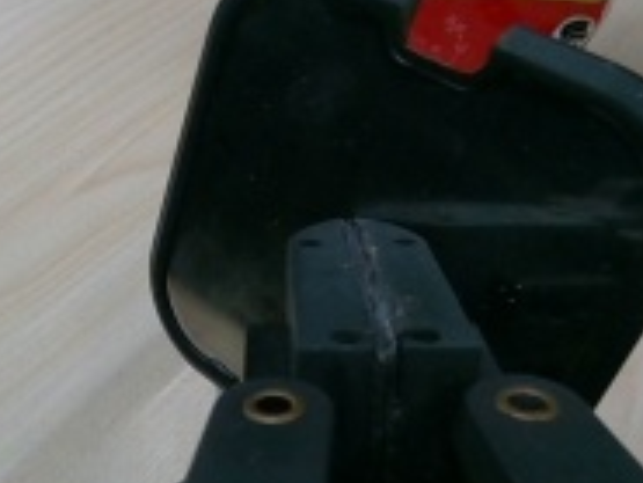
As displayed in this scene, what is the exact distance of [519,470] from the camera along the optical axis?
64 mm

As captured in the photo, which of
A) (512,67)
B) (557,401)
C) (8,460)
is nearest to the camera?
(557,401)

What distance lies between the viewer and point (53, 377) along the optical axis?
0.230m

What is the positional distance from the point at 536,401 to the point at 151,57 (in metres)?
0.301

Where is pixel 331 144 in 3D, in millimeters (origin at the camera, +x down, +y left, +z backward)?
(-15, -2, -118)

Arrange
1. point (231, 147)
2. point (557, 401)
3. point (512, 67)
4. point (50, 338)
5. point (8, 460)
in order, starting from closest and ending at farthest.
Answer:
point (557, 401) → point (512, 67) → point (231, 147) → point (8, 460) → point (50, 338)

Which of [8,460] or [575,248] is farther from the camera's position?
[8,460]

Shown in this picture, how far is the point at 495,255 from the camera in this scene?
0.360 feet

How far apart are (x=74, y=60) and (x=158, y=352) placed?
6.41 inches

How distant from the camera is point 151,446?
0.219 metres

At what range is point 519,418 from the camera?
0.234 feet

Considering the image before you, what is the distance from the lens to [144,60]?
0.338m

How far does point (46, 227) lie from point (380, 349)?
21.7cm

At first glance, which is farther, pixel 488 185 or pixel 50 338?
pixel 50 338

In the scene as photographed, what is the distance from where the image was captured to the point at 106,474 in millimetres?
212

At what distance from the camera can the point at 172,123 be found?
1.022 ft

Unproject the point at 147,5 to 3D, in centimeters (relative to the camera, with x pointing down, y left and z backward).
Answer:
(-11.7, 8.6, -36.9)

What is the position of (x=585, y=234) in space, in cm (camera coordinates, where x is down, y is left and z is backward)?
(-0.1, -3.5, -10.1)

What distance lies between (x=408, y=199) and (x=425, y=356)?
0.137ft

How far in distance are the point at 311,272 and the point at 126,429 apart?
0.148 m

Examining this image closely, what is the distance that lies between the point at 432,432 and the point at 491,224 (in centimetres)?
3.8

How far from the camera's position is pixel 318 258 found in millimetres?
99

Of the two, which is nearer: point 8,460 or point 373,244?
point 373,244
